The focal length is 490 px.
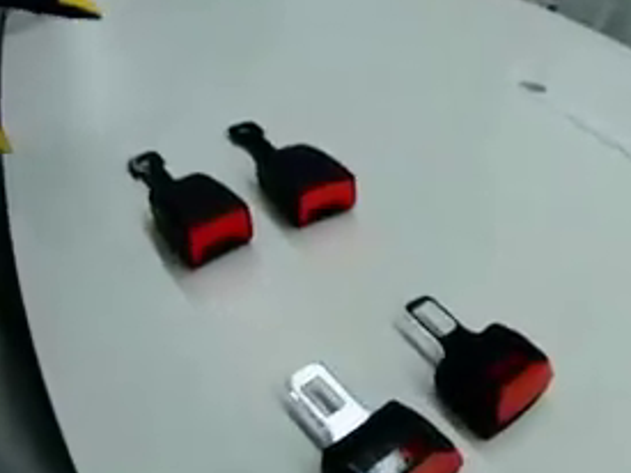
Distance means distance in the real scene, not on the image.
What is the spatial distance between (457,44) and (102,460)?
71.4 centimetres

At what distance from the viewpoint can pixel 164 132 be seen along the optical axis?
439 millimetres

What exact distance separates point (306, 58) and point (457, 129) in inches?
9.38

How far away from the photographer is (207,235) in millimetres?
290

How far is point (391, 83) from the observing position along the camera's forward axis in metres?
0.542

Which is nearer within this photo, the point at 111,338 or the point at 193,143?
the point at 111,338

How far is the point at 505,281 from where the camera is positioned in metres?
0.299

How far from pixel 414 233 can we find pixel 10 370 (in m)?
0.283

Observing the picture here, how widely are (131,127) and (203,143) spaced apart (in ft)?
0.294

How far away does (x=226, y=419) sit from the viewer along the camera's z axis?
0.731 feet

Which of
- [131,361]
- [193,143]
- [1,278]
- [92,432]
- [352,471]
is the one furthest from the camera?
[193,143]

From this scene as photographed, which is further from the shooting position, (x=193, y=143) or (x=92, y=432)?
(x=193, y=143)

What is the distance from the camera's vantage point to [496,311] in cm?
27.9

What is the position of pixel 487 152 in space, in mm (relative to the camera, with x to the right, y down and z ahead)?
(158, -81, 430)

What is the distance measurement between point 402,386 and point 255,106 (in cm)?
33.7

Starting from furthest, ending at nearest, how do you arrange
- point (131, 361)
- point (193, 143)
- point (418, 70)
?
point (418, 70), point (193, 143), point (131, 361)

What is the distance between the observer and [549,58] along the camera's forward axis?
706 millimetres

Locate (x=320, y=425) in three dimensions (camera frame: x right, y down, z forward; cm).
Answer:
(0.1, 9.0, 22.0)

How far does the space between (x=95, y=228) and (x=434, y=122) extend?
0.329 meters

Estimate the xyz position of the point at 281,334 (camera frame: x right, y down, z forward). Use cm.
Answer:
(-1.9, 5.3, 26.4)

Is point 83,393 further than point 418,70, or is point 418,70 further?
point 418,70

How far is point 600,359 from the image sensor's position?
0.251m

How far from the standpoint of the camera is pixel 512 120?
0.490m
